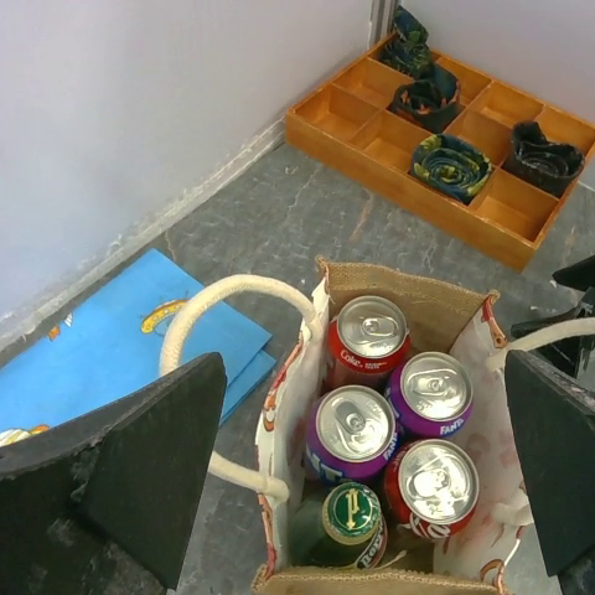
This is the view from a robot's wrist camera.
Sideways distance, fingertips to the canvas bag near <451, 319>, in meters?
Right by 0.068 meters
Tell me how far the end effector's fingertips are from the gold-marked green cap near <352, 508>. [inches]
4.7 inches
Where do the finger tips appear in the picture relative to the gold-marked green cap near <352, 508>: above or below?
Above
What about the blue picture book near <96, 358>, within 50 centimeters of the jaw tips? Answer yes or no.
Yes
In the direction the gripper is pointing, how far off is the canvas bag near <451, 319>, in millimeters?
149 millimeters
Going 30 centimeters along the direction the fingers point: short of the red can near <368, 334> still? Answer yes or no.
No
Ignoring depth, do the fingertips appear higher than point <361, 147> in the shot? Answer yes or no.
No
